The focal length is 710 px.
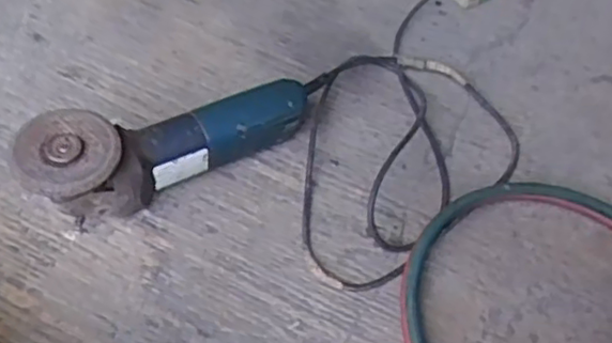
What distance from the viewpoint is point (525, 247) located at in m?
0.707

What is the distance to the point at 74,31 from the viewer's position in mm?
829

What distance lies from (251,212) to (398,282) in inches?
6.31

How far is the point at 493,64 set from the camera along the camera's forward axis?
87.0 centimetres

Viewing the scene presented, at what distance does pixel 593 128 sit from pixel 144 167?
0.501m

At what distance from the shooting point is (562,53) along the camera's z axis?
87.4 centimetres

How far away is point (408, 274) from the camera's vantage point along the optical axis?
645 mm

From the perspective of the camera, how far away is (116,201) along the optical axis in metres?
0.643

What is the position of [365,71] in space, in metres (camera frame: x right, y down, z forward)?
(0.069, -0.117, 0.818)

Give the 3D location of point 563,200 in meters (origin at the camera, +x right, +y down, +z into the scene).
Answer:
(0.264, 0.030, 0.725)

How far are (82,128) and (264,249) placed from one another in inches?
7.96

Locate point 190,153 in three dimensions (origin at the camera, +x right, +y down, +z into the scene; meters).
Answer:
(-0.110, -0.017, 0.671)

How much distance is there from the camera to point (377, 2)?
895 mm

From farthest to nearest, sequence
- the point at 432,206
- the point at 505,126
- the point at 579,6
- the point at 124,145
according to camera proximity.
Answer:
1. the point at 579,6
2. the point at 505,126
3. the point at 432,206
4. the point at 124,145

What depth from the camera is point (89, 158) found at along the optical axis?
1.976 ft

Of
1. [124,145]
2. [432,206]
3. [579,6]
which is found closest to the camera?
[124,145]

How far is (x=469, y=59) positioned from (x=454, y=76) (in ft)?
0.173

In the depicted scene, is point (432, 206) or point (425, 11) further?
point (425, 11)

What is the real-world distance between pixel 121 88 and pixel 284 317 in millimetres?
326

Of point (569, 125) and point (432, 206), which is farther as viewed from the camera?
point (569, 125)

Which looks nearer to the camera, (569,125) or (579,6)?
(569,125)

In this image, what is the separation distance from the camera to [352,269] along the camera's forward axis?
26.59 inches

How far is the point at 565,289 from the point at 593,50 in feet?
1.132
